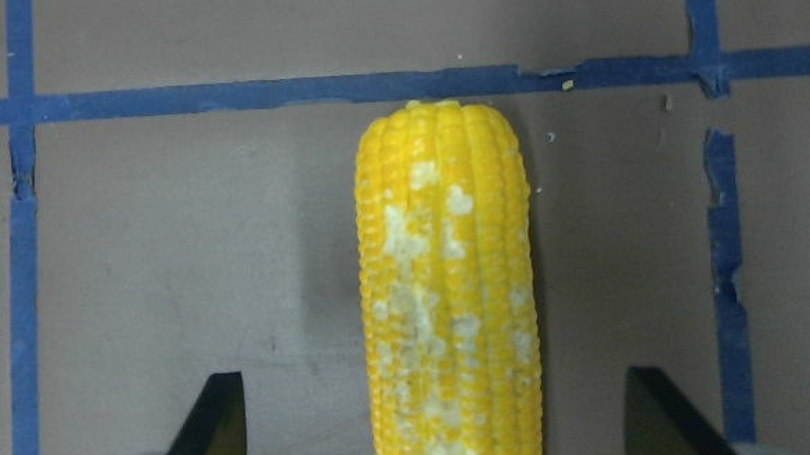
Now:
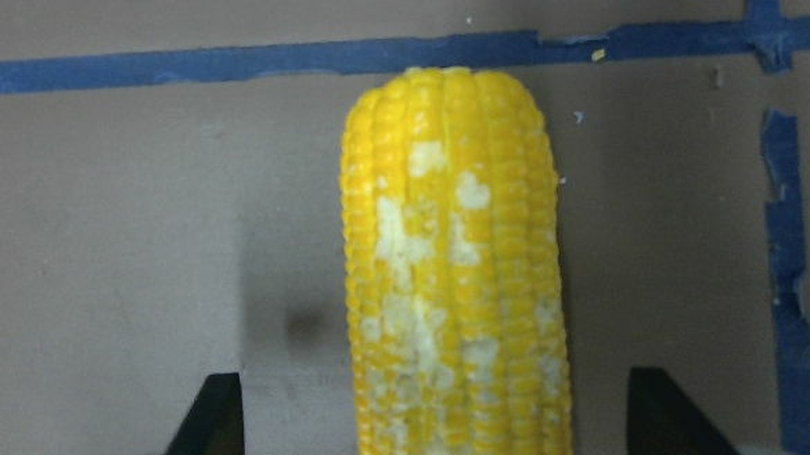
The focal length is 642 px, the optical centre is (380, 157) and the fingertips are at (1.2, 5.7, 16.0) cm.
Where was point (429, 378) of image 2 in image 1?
[425, 348]
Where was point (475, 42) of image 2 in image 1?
[465, 74]
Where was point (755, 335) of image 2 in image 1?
[699, 318]
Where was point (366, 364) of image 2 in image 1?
[376, 339]
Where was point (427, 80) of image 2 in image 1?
[423, 113]
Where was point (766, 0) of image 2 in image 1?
[708, 38]
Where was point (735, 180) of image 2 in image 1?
[682, 189]
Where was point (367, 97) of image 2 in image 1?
[376, 125]
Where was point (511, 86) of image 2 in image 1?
[491, 116]
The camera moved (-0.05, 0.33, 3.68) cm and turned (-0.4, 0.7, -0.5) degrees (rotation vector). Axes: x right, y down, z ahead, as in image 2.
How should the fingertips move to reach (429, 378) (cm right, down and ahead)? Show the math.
In image 1: (425, 348)
Lens distortion: small
With the camera's turn undone = (425, 348) rotated by (0.4, -0.7, 0.5) degrees = (415, 343)
Parallax in y = 343 - 378 = -35 px
Pixels from centre = 343 - 157 = 186 px
Depth = (focal length · move down - pixels from centre · move ahead) / parallax = (642 · 0.33 - 186 · 3.68) / (-35) = (211.86 - 684.48) / (-35) = -472.62 / (-35) = 13.5 cm
Right of the camera = (x - centre x) · depth / focal length = (429 - 380) · 13.5 / 642 = 1.0 cm
Down from the camera = (y - centre y) · depth / focal length = (378 - 157) · 13.5 / 642 = 4.6 cm
Offset = (right, down, depth) - fingertips = (1.0, 4.6, 13.5) - (1.2, 5.7, 16.0) = (-0.2, -1.1, -2.5) cm
Between the fingers? maybe
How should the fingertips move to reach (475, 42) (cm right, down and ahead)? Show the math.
In image 1: (465, 74)
Lens distortion: small
With the camera's turn undone = (465, 74) rotated by (0.4, -0.7, 0.5) degrees = (458, 70)
Parallax in y = 70 - 42 = 28 px
Pixels from centre = 70 - 157 = -87 px
Depth = (focal length · move down - pixels from centre · move ahead) / parallax = (642 · 0.33 - (-87) · 3.68) / 28 = (211.86 - (-320.16)) / 28 = 532.02 / 28 = 19.0 cm
Right of the camera = (x - centre x) · depth / focal length = (475 - 380) · 19.0 / 642 = 2.8 cm
Down from the camera = (y - centre y) · depth / focal length = (42 - 157) · 19.0 / 642 = -3.4 cm
Offset = (right, down, depth) - fingertips = (2.8, -3.4, 19.0) - (1.2, 5.7, 16.0) = (1.6, -9.1, 3.0) cm
Between the fingers? no
